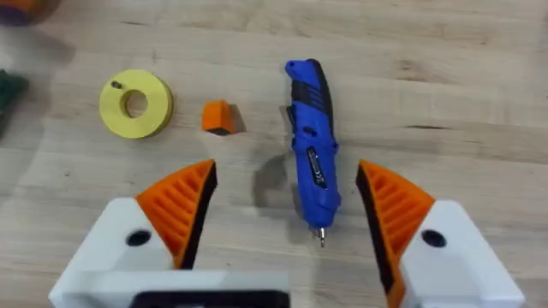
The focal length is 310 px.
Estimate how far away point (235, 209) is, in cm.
41.1
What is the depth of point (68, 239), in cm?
41.6
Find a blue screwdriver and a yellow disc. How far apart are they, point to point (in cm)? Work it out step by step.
Blue screwdriver: at (314, 145), depth ~ 37.1 cm
Yellow disc: at (134, 80), depth ~ 40.4 cm
Gap in the image plane ~ 24.4 cm
Depth gap = 40.4 - 37.1 = 3.3 cm
Straight-line distance = sqrt(gap in the image plane**2 + depth gap**2) = sqrt(24.4**2 + 3.3**2) = 24.6 cm
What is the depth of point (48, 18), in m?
0.425
